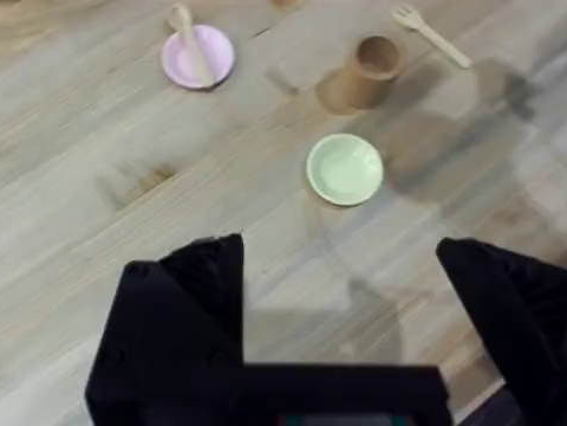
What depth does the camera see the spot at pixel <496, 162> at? 19 in
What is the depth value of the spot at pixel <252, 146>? 18 in
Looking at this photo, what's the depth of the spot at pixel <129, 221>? 17 in
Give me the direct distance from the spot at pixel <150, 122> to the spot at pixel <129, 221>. 4 in
